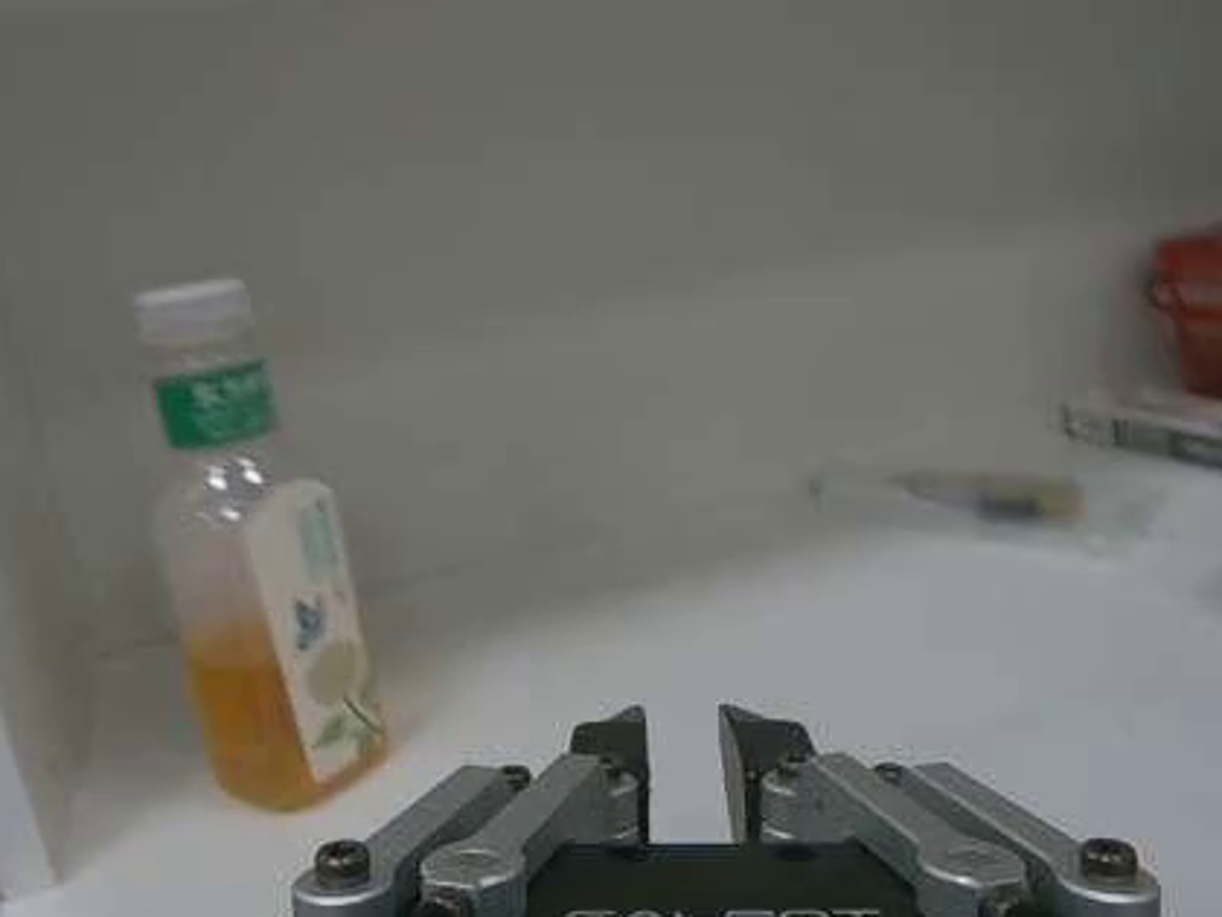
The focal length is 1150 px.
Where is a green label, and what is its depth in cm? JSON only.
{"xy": [225, 406], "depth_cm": 39.9}
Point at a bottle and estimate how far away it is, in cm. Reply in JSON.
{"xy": [251, 540], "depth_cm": 39.5}
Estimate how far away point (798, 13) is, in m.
0.663
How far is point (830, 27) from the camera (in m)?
0.672
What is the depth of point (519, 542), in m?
0.682
